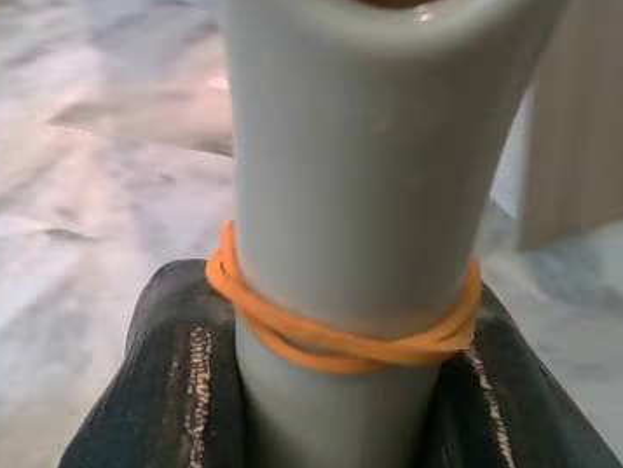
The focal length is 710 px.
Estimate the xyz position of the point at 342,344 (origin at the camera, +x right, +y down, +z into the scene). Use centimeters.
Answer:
(0.3, 0.9, 6.0)

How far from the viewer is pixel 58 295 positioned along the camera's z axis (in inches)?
47.02

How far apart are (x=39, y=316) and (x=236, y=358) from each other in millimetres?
1188

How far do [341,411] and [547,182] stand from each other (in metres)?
1.073

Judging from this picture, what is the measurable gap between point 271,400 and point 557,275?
110.5cm

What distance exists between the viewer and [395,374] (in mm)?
64

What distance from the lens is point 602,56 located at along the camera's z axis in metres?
0.963

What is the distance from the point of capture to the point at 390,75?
2.88 inches

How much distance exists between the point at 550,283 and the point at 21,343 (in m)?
0.832

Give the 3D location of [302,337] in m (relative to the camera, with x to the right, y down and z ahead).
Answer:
(-0.001, 0.009, 0.060)

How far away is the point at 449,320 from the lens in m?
0.065

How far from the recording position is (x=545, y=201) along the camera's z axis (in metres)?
1.101

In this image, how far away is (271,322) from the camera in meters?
0.060

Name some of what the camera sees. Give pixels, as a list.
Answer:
- orange rubber band (344, 348)
- grey handle (356, 180)

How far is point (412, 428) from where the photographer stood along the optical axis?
7.1 centimetres
